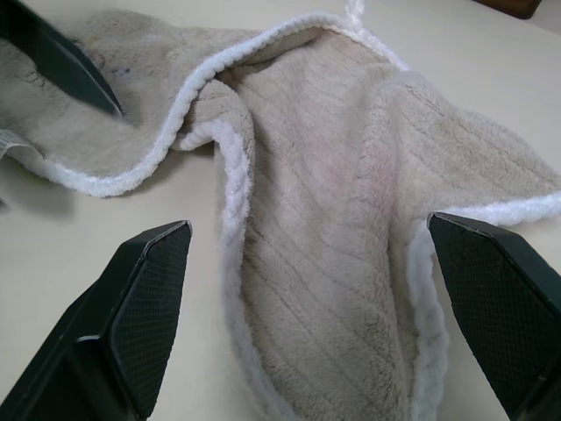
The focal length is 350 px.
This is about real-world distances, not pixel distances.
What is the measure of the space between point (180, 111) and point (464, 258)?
14.0 cm

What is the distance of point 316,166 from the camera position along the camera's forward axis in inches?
6.64

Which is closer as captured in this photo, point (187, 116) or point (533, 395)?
point (533, 395)

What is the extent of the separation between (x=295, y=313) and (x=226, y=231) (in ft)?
0.133

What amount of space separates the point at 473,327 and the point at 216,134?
0.122 m

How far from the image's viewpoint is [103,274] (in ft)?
0.219

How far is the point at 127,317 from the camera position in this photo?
0.199ft

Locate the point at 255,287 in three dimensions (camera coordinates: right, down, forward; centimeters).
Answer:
(-0.8, 2.9, 12.9)

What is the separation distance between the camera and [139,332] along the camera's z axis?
6.5 cm

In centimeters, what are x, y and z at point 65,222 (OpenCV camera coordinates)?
(-9.7, 0.6, 15.9)

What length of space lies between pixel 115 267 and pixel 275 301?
70 mm

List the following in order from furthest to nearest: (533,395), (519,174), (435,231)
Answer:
(519,174), (435,231), (533,395)

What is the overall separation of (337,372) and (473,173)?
100mm

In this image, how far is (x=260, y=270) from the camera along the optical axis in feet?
0.440

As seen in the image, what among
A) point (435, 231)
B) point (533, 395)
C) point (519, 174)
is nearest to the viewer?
point (533, 395)

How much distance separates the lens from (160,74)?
20.5 centimetres

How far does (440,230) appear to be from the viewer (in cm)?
9.5

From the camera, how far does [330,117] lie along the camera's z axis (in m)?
0.185

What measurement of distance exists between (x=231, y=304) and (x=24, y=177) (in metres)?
0.131

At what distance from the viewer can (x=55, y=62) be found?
0.548 ft

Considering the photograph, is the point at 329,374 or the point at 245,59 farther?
the point at 245,59

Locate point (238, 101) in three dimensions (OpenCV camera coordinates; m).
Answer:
(-0.018, -0.052, 0.167)
